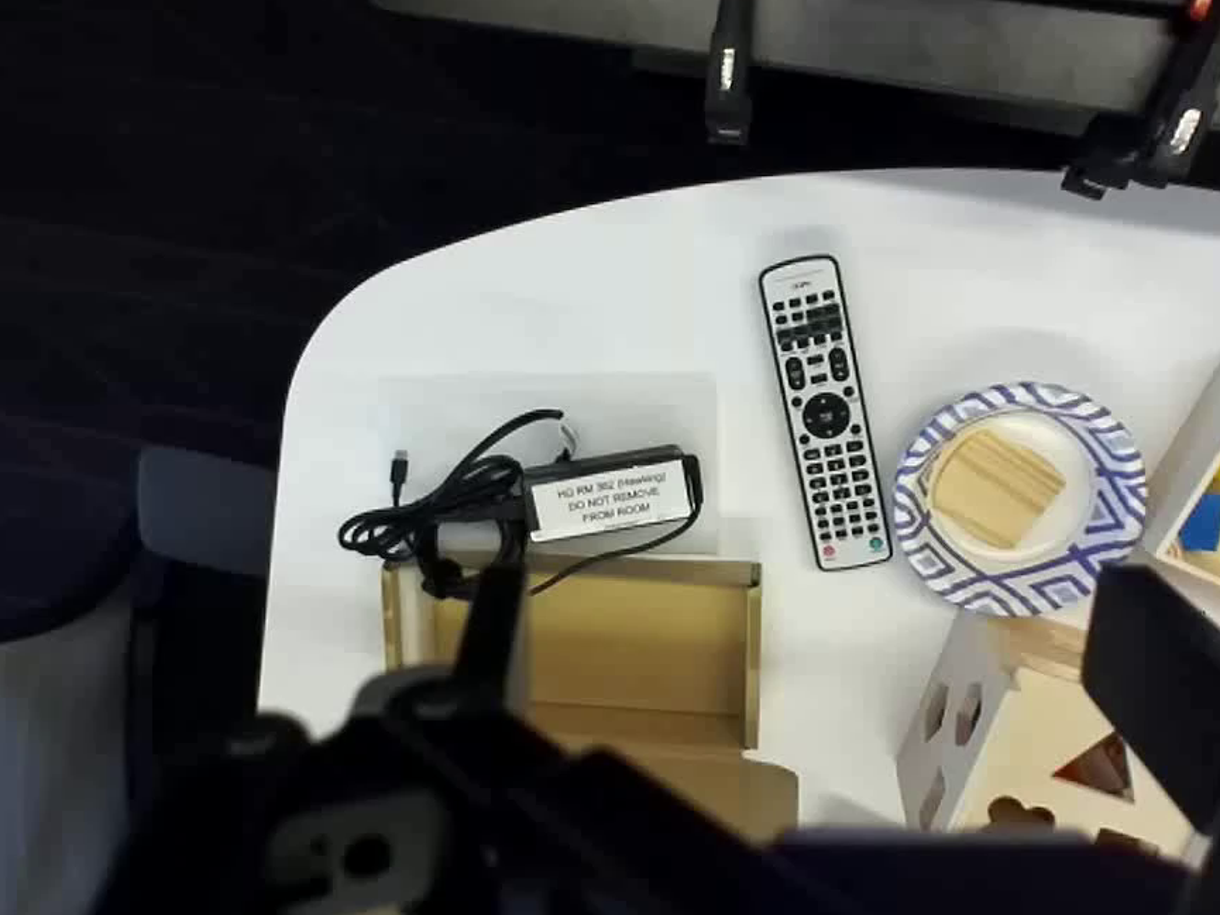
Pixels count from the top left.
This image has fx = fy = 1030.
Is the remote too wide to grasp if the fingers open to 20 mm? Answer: Yes.
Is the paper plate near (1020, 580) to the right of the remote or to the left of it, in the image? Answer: right
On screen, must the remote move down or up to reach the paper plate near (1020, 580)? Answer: down
